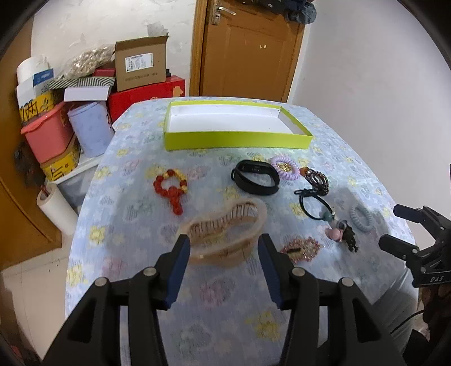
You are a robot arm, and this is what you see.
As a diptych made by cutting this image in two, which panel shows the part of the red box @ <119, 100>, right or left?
left
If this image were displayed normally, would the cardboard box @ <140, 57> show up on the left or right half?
left
